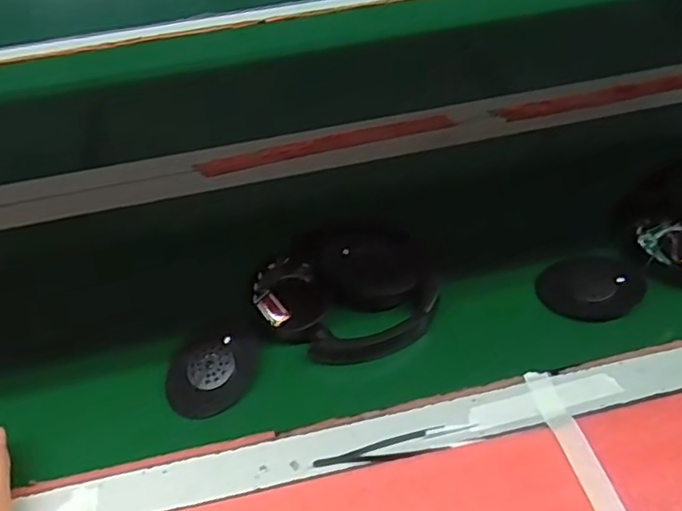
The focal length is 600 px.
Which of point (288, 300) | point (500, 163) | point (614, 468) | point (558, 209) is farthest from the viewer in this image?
point (500, 163)

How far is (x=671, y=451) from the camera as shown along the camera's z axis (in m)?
0.43

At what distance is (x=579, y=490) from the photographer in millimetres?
407

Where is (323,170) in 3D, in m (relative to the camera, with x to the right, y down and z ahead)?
(-0.021, -0.101, 0.716)

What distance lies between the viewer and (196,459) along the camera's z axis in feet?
1.49

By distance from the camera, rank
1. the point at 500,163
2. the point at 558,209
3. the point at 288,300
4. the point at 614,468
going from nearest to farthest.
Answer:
1. the point at 614,468
2. the point at 288,300
3. the point at 558,209
4. the point at 500,163

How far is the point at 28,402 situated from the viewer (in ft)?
1.94

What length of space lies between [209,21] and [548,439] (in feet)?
2.67

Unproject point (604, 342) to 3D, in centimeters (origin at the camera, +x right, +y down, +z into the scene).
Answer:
(22.4, 7.4, 51.4)

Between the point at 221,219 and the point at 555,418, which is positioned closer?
the point at 555,418

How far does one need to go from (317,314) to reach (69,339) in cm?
45.1

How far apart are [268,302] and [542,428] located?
0.24m

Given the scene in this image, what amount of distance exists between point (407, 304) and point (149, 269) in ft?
1.39

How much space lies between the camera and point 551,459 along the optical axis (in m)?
0.42

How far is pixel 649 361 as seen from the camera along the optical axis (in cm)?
46.8

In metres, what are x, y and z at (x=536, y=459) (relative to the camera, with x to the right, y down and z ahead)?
(0.138, 0.144, 0.425)

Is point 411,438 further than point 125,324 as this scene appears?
No

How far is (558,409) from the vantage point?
461 mm

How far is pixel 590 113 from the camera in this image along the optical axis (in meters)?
0.79

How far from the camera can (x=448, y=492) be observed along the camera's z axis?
1.374ft

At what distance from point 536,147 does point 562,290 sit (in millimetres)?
274

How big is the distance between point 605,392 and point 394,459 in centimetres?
17.3

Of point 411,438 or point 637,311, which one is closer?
point 411,438
